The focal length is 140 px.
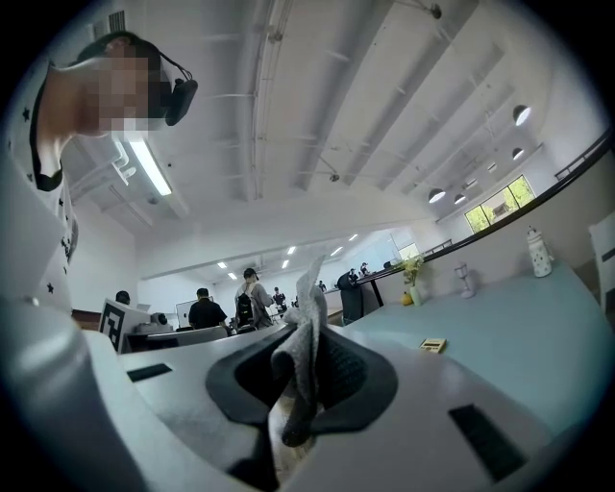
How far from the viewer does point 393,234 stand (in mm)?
5288

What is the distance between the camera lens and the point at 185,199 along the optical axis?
242.0 cm

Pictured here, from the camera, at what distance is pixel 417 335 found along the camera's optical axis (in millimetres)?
413

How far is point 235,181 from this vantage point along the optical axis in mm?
2644

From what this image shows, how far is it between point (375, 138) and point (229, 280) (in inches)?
255.05

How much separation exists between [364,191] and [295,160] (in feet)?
8.662

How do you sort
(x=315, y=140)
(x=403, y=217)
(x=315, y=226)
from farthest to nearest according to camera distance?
1. (x=403, y=217)
2. (x=315, y=226)
3. (x=315, y=140)

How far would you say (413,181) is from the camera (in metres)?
4.222

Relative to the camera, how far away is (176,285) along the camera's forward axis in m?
3.153

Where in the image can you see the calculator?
(433,345)

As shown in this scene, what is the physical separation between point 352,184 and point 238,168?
10.763 feet

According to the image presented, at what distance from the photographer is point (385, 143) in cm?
292.6

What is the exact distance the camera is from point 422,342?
14.04 inches

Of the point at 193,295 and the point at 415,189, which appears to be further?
the point at 415,189

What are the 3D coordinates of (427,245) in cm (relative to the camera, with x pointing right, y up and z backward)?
(463.8, 30.0, -452.7)

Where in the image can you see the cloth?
[310,294]

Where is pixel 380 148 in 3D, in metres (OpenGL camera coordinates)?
(1.969, 2.746, -3.048)

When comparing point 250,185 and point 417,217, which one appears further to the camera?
point 417,217

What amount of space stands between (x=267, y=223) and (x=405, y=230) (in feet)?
16.610
